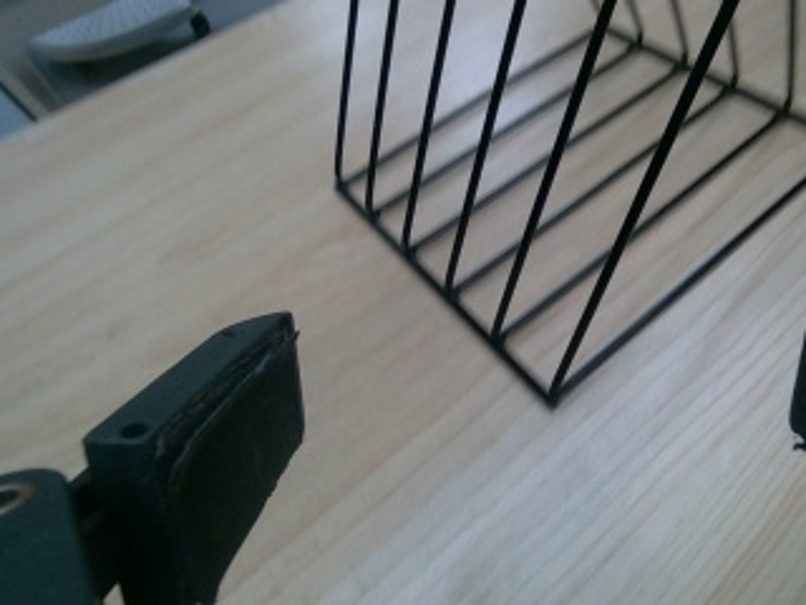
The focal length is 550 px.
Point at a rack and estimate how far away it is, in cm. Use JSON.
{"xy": [477, 200], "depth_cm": 26.0}
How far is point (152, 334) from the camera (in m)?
0.240
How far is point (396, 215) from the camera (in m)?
0.262
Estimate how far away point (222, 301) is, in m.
0.246
